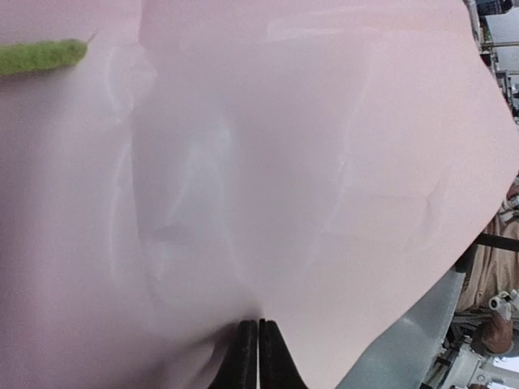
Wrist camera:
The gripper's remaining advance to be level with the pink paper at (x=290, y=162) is 1.4 inches.
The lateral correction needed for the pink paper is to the right.
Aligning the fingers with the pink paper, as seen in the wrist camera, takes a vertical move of 2.1 inches up.
